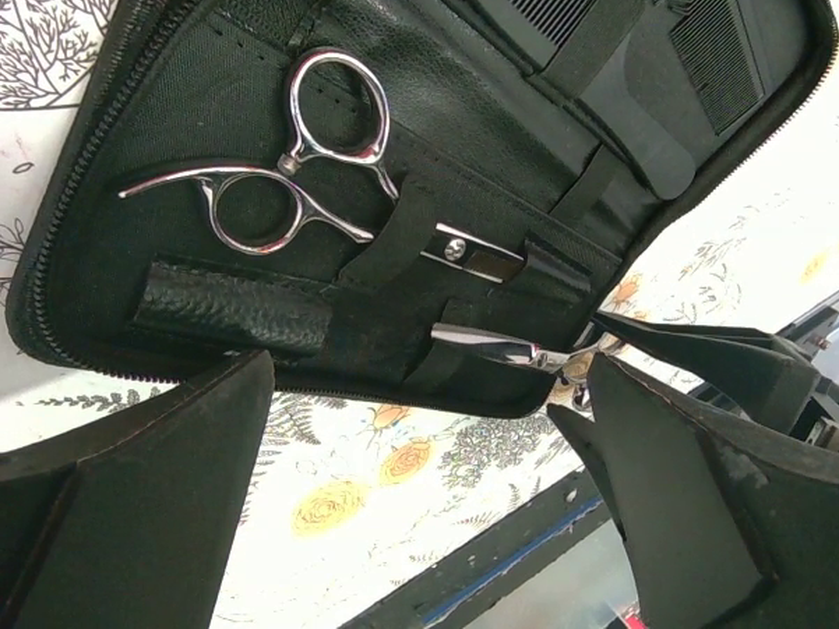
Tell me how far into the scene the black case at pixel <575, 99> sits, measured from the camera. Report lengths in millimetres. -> Looks like 176 millimeters.
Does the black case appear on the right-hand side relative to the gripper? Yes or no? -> Yes.
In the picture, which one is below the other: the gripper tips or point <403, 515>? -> Point <403, 515> appears below the gripper tips in the picture.
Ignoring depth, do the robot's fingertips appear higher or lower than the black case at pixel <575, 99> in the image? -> The robot's fingertips are lower in the image.
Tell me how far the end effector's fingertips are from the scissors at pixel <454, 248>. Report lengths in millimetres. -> Around 47 millimeters to the scissors at pixel <454, 248>.
